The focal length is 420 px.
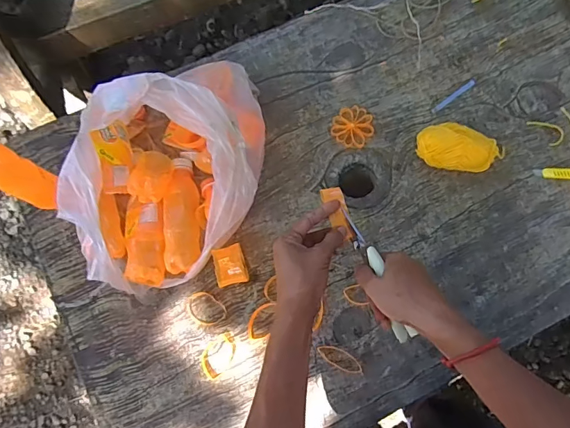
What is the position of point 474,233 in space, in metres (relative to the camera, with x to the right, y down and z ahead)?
(0.280, 0.030, 0.593)

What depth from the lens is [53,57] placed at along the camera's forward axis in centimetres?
113.4

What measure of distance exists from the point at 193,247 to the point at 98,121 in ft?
0.627

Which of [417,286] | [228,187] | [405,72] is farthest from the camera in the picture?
[405,72]

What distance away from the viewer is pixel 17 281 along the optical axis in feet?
4.651

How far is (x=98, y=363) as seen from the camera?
1.946ft

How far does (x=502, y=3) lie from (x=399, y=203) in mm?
400

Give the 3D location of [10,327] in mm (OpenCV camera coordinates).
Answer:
(-842, 357, 1381)

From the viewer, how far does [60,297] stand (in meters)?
0.621

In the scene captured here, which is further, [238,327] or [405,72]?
[405,72]

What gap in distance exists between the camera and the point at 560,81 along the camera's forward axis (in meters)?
0.647

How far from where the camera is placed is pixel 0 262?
4.743 ft

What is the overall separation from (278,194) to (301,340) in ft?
0.923

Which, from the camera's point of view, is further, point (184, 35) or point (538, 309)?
point (184, 35)

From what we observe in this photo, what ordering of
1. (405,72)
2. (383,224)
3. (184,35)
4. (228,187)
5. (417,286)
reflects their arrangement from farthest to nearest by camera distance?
(184,35) → (405,72) → (383,224) → (228,187) → (417,286)

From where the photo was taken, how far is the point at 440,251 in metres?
0.591

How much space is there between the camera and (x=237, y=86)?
64.1cm

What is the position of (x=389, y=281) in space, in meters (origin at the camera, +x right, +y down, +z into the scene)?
(0.104, 0.067, 0.402)

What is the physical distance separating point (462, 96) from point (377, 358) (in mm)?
426

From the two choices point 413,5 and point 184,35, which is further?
point 184,35

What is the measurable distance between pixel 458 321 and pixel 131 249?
439mm

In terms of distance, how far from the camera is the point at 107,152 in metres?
0.587

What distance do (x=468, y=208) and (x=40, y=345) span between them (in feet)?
4.355
